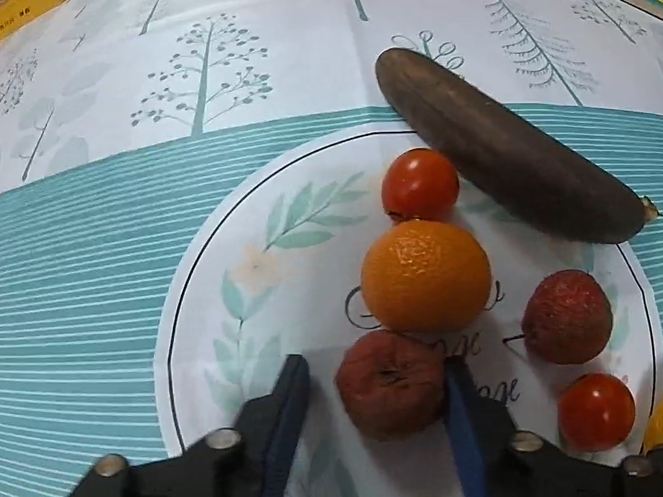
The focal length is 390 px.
What's the actual width across the wrinkled brown fruit at (x=390, y=395)? I need it in centimeters. Roughly is fine. 3
Given the wrinkled brown fruit at (x=390, y=395) and the blackened banana at (x=509, y=156), return the one farther from the camera. blackened banana
Work out how far the lychee at (x=565, y=319) is from the camera's viewpoint. I need it in centimeters. Roughly is fine. 11
